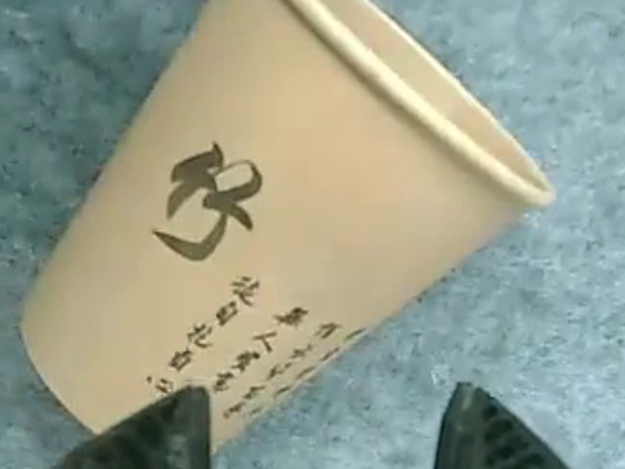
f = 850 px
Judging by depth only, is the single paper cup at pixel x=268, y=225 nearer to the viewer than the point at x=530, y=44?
Yes
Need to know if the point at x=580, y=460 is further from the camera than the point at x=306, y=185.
Yes
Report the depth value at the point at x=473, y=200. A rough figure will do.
13 cm
